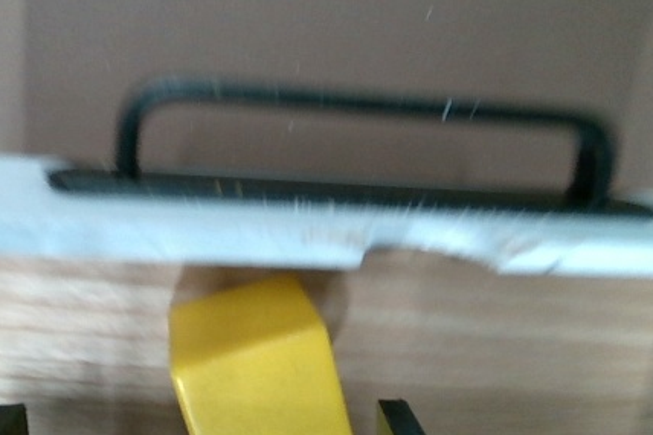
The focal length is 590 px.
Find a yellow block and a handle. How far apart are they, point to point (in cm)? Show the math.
Yellow block: at (254, 370), depth ≈ 17.4 cm
Handle: at (589, 186), depth ≈ 19.1 cm
Difference across the image ≈ 12.2 cm
Depth difference = 19.1 − 17.4 = 1.7 cm
Total distance = √(difference across the image² + depth difference²) = √(12.2² + 1.7²) = 12.3 cm
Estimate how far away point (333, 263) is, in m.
0.153
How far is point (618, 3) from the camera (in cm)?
33.2
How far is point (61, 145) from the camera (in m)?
0.313
